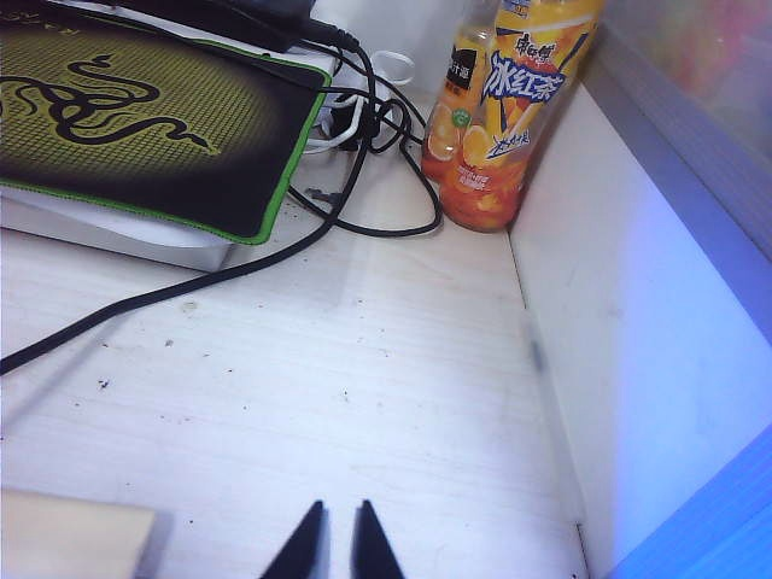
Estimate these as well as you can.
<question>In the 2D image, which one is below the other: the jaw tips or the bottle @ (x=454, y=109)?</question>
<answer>The jaw tips</answer>
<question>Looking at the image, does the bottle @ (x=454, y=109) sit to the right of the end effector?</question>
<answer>Yes</answer>
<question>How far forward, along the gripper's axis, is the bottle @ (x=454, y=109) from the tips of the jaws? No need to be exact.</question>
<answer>About 41 cm</answer>
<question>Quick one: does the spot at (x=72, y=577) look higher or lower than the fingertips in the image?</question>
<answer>Lower</answer>
